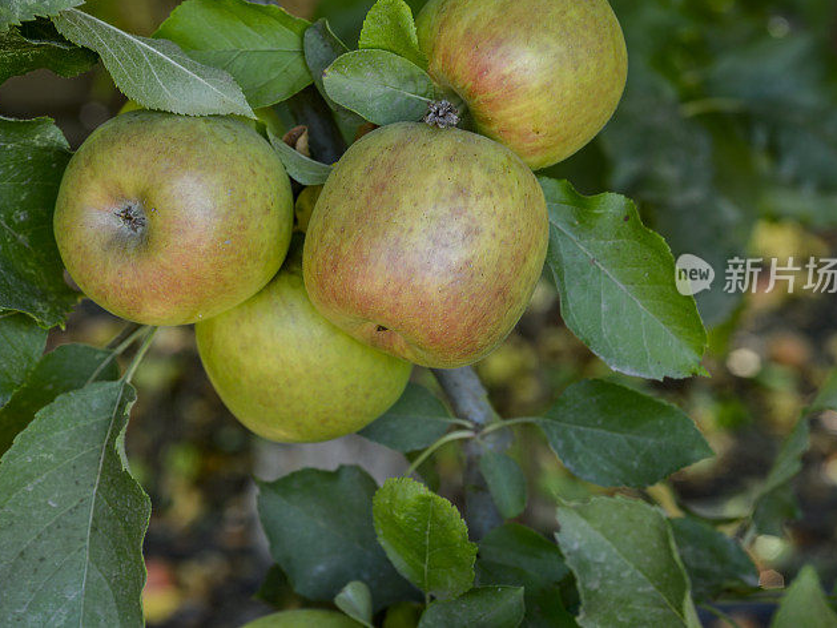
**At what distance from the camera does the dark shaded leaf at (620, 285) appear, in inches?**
17.8in.

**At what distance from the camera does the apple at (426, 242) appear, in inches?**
15.7in.

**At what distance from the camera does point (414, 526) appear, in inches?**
17.2in.

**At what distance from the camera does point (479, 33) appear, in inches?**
16.7in.

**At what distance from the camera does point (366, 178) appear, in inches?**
15.9in.

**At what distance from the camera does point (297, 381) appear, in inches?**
17.7in.

